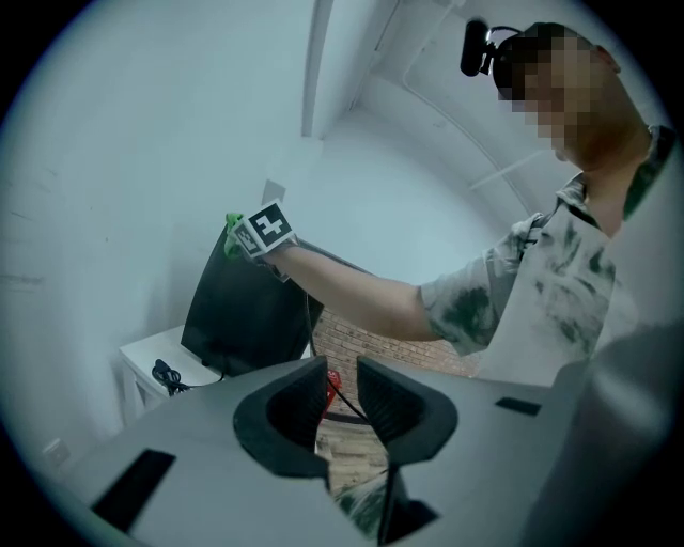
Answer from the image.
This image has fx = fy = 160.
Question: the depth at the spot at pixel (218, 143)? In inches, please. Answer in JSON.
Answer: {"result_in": 16.6}

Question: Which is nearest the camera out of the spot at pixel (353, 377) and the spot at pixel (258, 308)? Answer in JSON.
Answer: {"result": "spot at pixel (258, 308)"}

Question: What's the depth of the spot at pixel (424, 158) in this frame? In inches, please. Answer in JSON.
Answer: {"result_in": 59.4}

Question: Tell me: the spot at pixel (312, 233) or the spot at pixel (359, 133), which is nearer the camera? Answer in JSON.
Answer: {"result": "spot at pixel (312, 233)"}

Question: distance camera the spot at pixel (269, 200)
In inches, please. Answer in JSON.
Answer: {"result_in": 39.5}

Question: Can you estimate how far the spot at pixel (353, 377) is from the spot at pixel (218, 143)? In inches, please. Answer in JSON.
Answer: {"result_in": 70.7}

